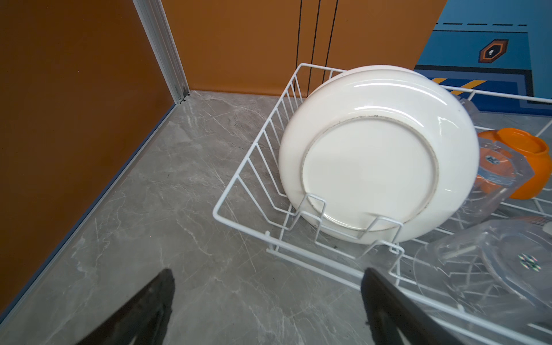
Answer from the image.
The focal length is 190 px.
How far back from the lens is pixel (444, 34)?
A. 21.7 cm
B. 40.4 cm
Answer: B
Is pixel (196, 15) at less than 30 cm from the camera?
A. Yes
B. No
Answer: B
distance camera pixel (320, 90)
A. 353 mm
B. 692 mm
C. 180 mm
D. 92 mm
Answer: C
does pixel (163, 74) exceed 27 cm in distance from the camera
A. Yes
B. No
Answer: A
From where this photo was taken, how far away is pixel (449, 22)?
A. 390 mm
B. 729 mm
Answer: A
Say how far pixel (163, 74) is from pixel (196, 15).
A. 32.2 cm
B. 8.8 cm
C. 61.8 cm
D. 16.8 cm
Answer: D
